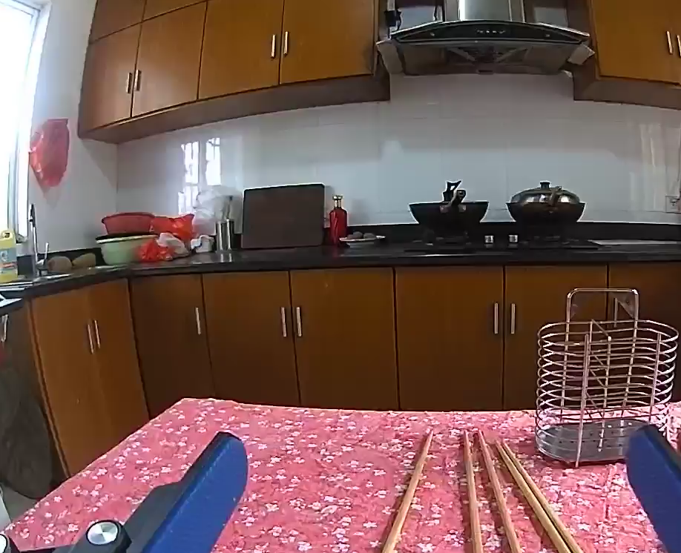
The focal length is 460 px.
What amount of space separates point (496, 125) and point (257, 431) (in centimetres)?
187.1

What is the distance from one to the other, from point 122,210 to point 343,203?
4.474ft

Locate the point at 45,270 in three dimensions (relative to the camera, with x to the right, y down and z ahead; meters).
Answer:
(-1.433, -0.051, 1.864)

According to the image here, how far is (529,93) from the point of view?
1.906 metres

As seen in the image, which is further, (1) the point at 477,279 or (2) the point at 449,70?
(2) the point at 449,70

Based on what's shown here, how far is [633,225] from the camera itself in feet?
5.992

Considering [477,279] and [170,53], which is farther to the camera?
[170,53]

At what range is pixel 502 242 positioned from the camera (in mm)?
1658

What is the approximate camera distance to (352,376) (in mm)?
1643

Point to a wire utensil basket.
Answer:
(606, 376)

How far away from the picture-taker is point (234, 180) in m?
2.302

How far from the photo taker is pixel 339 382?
1658 millimetres

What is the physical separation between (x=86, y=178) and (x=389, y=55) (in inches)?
67.47

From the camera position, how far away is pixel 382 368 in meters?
1.613

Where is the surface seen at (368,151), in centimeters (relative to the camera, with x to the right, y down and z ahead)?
(11.8, -59.2, 212.0)

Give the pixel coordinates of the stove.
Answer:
(500, 241)

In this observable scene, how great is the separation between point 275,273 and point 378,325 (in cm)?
41.8

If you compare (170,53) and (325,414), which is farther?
(170,53)

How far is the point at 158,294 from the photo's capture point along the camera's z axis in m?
1.812
